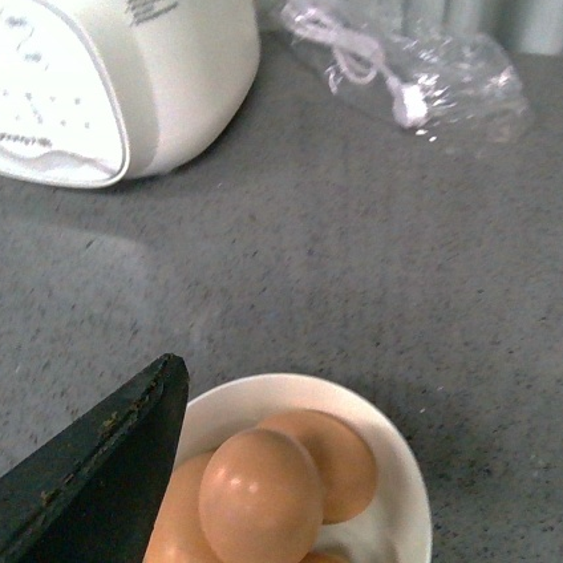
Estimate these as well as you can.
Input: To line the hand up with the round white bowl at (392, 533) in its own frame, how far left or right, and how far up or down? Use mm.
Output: right by 9, down by 135
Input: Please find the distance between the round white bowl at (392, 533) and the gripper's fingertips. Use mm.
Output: 144
